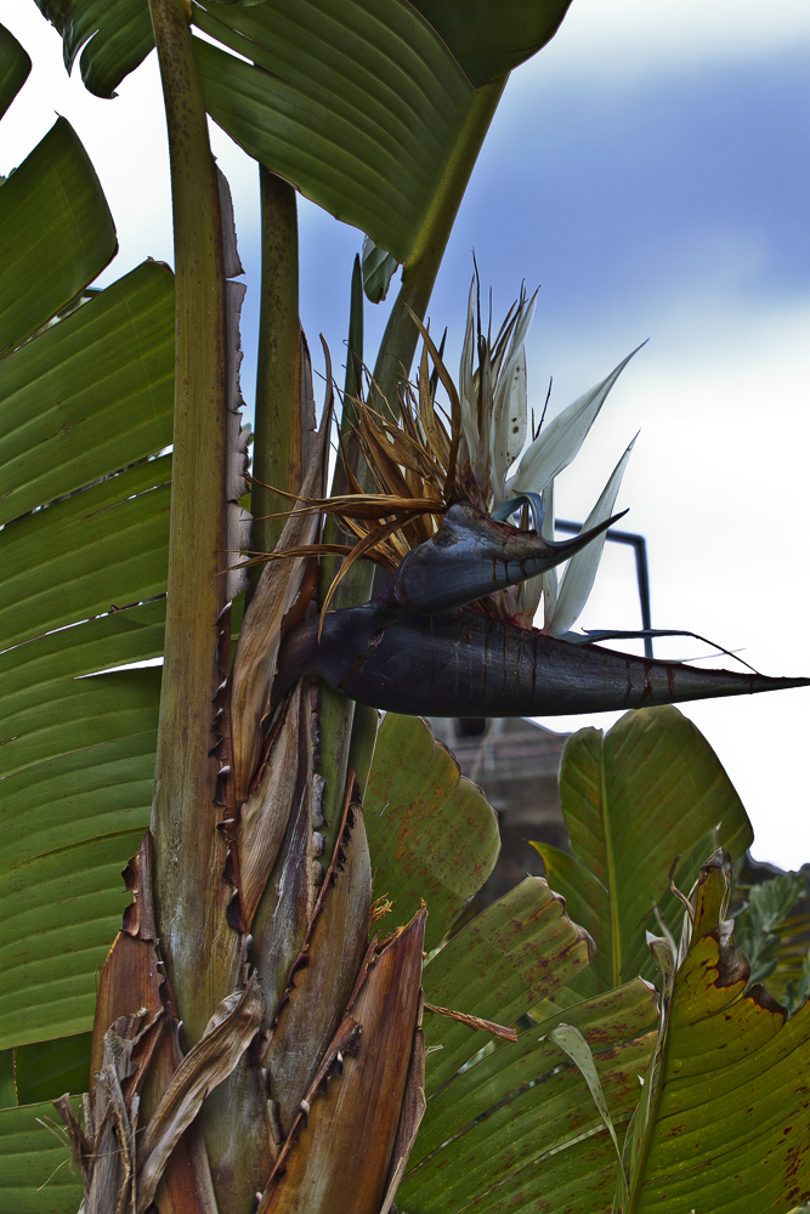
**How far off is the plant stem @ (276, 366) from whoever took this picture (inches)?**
27.2 in.

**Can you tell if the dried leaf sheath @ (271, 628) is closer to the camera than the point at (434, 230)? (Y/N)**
Y

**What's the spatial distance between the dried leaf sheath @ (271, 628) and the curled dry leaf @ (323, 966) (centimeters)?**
They're about 23.0 cm apart.

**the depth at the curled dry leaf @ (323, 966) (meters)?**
The camera is 0.578 m from the curled dry leaf @ (323, 966).

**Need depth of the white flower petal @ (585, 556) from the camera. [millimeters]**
Somewhere near 633 mm.

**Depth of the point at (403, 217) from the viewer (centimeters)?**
I'd say 73.0 cm.

